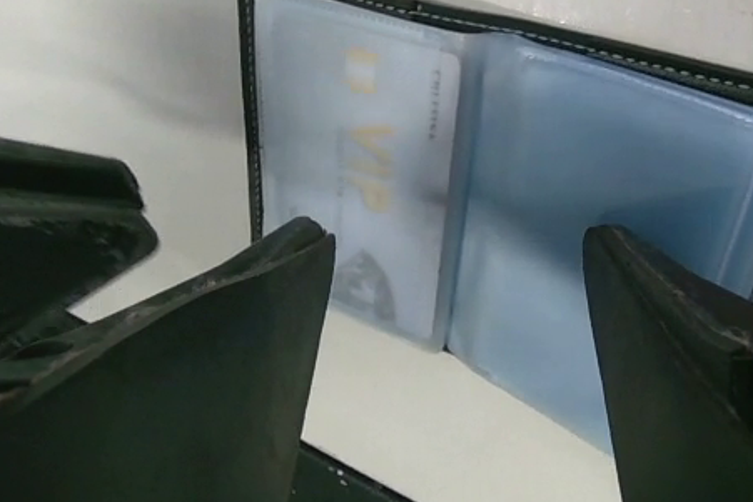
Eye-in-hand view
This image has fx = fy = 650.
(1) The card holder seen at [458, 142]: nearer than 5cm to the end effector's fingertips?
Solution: Yes
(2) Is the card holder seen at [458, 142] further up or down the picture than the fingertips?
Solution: Up
